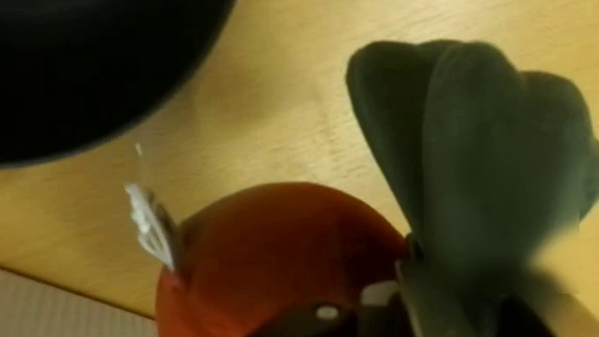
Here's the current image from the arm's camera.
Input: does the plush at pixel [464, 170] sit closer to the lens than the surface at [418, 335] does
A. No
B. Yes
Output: A. No
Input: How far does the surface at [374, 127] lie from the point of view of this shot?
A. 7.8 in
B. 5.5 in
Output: B. 5.5 in
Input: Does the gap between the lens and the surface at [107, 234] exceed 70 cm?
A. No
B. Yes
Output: A. No
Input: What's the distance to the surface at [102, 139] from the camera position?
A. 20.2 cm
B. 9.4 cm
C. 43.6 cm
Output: A. 20.2 cm
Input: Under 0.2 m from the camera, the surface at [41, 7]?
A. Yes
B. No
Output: B. No
